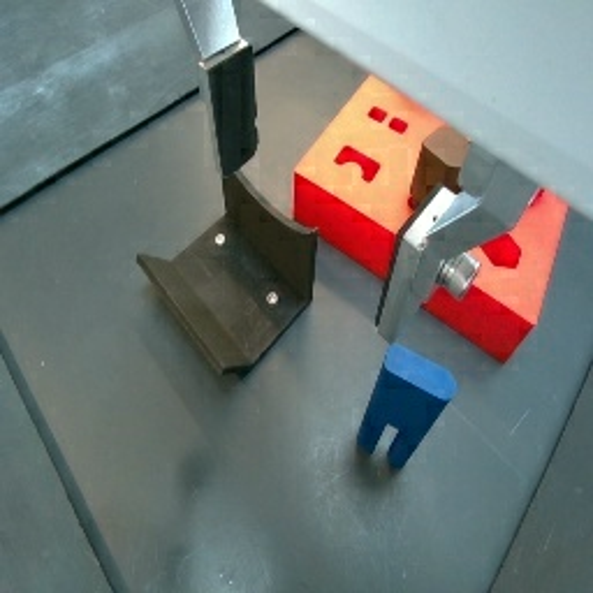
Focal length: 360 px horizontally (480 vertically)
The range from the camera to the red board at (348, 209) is 335 millimeters.
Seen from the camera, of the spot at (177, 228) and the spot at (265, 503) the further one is the spot at (177, 228).
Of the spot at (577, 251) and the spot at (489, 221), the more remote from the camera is the spot at (577, 251).
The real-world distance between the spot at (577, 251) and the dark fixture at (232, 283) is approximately 360 millimeters.
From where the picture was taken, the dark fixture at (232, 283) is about 344 millimeters away.
